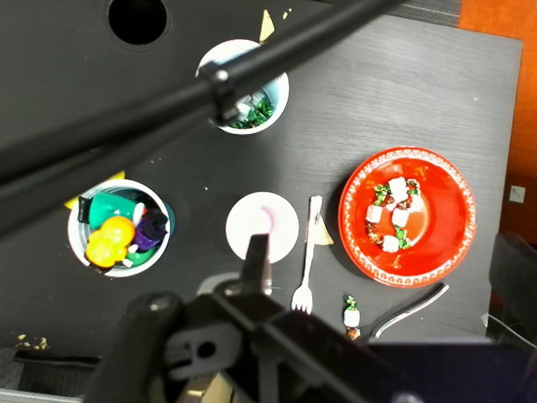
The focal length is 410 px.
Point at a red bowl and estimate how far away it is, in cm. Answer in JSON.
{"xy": [453, 247], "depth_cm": 53.0}
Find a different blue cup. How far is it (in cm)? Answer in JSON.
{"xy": [74, 238], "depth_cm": 40.6}
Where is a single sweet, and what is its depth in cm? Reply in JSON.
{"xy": [352, 318], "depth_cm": 55.6}
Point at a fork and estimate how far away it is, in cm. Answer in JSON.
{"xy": [307, 254], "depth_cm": 54.9}
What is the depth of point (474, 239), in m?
0.580
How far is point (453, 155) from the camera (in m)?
0.572
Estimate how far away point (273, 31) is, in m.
0.542
